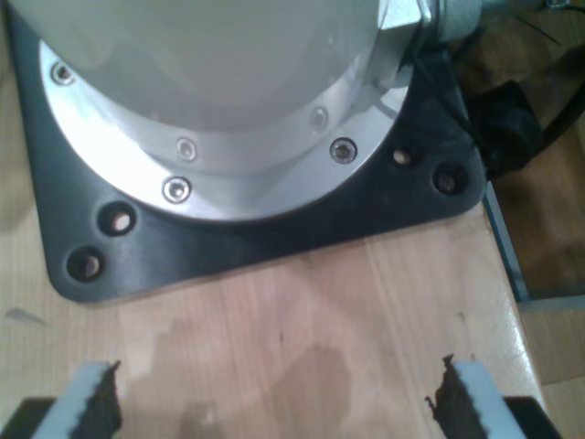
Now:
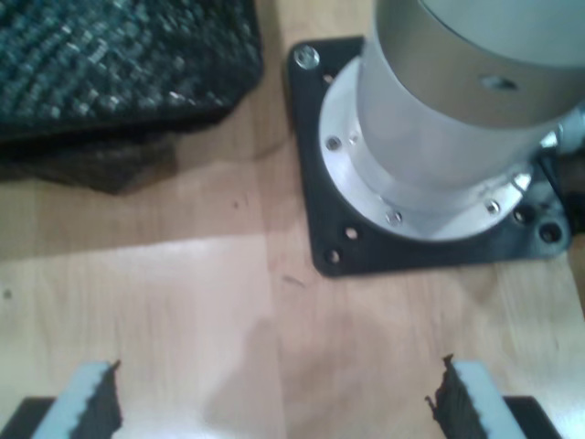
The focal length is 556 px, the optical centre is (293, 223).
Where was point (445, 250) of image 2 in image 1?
[261, 234]
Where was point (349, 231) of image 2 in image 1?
[116, 219]
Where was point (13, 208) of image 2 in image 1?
out of view
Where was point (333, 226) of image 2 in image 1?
[81, 215]
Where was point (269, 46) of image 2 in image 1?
out of view
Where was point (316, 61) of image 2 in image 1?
out of view
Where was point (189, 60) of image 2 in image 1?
out of view
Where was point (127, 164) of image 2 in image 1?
out of view
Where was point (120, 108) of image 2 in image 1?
out of view
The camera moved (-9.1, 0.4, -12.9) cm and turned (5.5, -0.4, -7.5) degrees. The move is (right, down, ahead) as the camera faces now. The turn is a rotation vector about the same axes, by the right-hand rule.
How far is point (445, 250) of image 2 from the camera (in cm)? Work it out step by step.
Same point in image 1: (261, 234)
Lens distortion: small
Without the rotation = (261, 234) rotated by (-5.5, 0.4, 7.5) degrees = (260, 283)
Shift in x = 260 - 445 = -185 px
Pixels from centre = 260 - 293 = -33 px
Depth = (focal length * move right - pixels from centre * move ahead) / shift = (556 * (-9.1) - (-33) * (-12.9)) / (-185) = (-5059.6 - 425.7) / (-185) = -5485.3 / (-185) = 29.7 cm
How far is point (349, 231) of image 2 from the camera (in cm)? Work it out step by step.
Same point in image 1: (116, 219)
Lens distortion: small
Without the rotation = (116, 219) rotated by (-5.5, 0.4, 7.5) degrees = (118, 249)
Shift in x = 118 - 349 = -231 px
Pixels from centre = 118 - 293 = -175 px
Depth = (focal length * move right - pixels from centre * move ahead) / shift = (556 * (-9.1) - (-175) * (-12.9)) / (-231) = (-5059.6 - 2257.5) / (-231) = -7317.1 / (-231) = 31.7 cm
